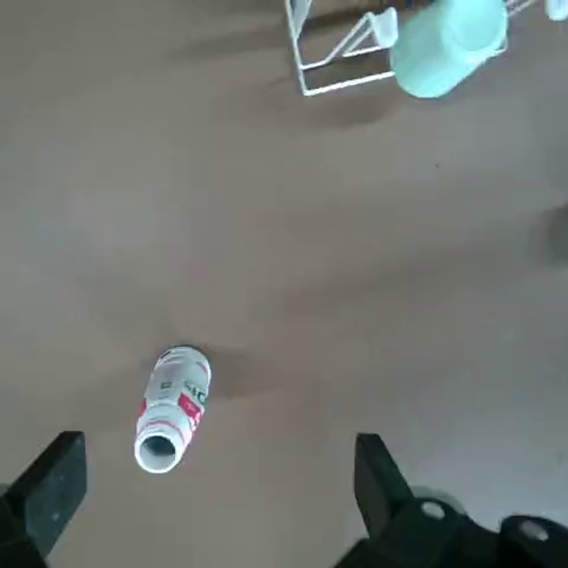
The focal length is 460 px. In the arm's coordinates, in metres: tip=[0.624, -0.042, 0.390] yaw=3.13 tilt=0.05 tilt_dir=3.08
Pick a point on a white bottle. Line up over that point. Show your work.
White bottle: pixel (176, 395)
Going straight down, the gripper lands at: (231, 290)
Error right in the image ≈ -0.049 m
Error up in the image ≈ -0.080 m
Image right, in the arm's axes = (cos(yaw), sin(yaw)) = (cos(3.13), sin(3.13)) = (-1.000, 0.012)
Image up, in the arm's axes = (-sin(yaw), cos(yaw)) = (-0.012, -1.000)
Move = error right * image right + error up * image up = -0.049 * (-1.000, 0.012) + (-0.080) * (-0.012, -1.000) = (0.050, 0.079) m
New position = tip + move = (0.624, -0.042) + (0.050, 0.079) = (0.674, 0.037) m
Length of the move = sqrt(0.050^2 + 0.079^2) = 0.093 m
Lined up before the move (within 0.02 m)? 0.093 >= 0.02, so no
